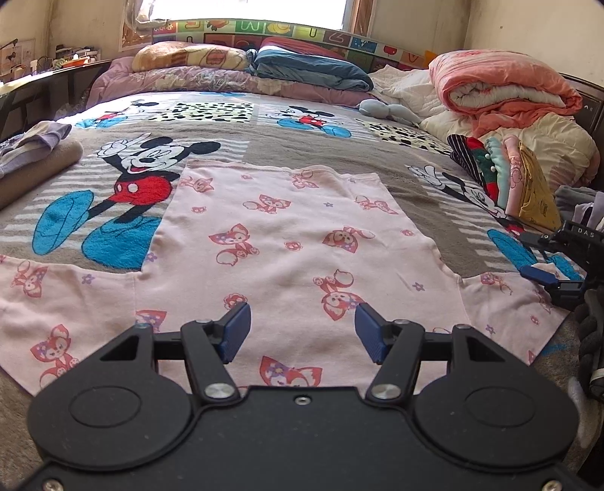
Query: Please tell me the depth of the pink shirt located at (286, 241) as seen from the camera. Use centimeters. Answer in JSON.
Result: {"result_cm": 25.8}
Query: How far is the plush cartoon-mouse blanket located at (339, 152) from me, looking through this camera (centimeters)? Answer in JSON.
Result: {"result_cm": 50.0}
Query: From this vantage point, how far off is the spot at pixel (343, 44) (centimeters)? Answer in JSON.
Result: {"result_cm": 135.7}
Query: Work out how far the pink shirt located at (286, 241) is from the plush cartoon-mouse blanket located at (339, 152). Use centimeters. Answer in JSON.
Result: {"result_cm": 30.5}
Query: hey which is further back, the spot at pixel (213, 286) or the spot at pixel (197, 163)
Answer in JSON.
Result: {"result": "spot at pixel (197, 163)"}
